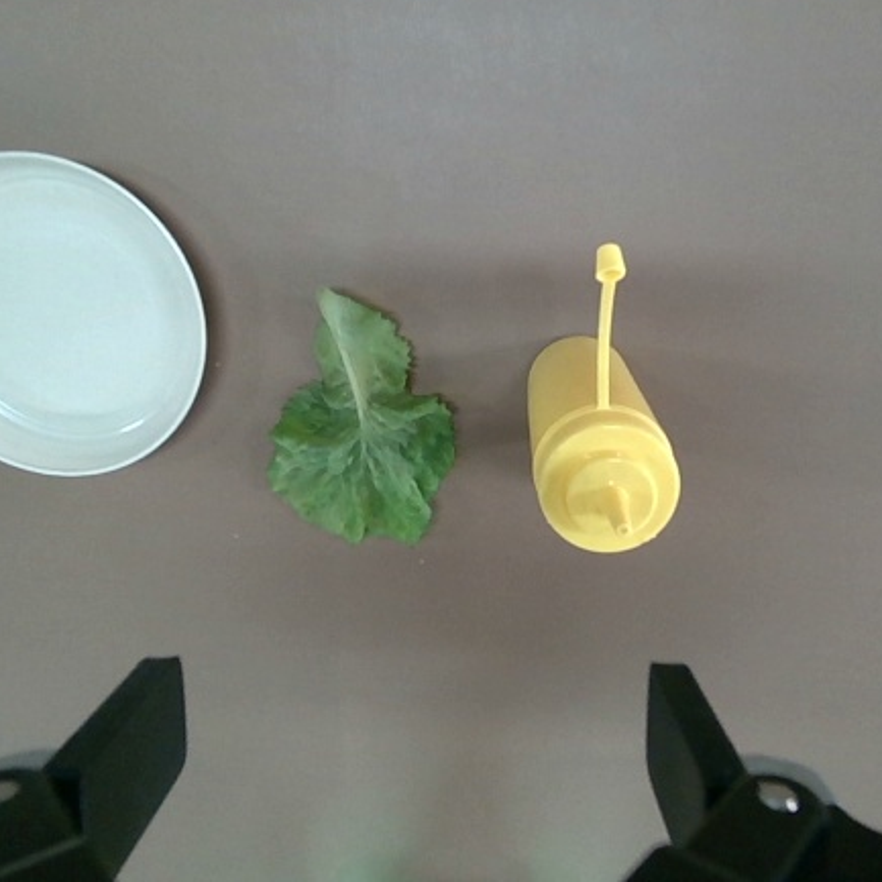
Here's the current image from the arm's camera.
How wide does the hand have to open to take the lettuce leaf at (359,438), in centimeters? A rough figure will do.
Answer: 11 cm wide.
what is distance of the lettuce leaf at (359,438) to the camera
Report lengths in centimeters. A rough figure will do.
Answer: I'd say 49 cm.
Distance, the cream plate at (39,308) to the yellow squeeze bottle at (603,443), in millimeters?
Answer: I get 369 mm.
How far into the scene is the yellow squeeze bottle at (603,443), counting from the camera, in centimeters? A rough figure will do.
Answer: About 34 cm from the camera.
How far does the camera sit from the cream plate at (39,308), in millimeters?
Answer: Roughly 490 mm from the viewpoint.
